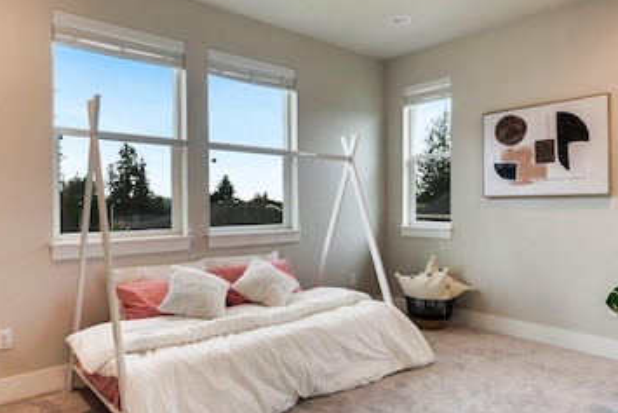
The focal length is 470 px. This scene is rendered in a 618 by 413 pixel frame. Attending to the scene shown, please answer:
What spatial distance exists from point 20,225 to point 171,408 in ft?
5.03

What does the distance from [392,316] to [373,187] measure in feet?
6.13

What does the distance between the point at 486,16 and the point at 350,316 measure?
2.69 metres

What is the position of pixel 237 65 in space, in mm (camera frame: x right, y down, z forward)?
(-585, -1179, 3905)

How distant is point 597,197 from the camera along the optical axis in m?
3.43

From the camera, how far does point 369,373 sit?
303 cm

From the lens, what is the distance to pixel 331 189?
4517 millimetres

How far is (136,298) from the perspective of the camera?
9.77ft

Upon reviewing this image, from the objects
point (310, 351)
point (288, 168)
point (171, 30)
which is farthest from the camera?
point (288, 168)

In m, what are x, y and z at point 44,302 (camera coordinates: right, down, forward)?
(-1.64, 0.59, 2.97)

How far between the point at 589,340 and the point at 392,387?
1.72 metres

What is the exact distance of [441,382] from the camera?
9.82 ft

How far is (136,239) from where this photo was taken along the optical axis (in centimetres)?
332

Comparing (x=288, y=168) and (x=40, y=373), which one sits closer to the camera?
(x=40, y=373)

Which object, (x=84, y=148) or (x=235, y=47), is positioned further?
(x=235, y=47)

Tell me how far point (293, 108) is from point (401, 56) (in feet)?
4.72

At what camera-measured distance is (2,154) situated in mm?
2828

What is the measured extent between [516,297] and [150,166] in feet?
10.4

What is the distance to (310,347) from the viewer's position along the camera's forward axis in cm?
288

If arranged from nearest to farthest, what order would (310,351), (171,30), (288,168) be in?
(310,351), (171,30), (288,168)

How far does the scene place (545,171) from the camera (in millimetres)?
3708

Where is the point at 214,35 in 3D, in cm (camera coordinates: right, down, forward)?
(-74, -136, 372)

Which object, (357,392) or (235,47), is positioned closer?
(357,392)
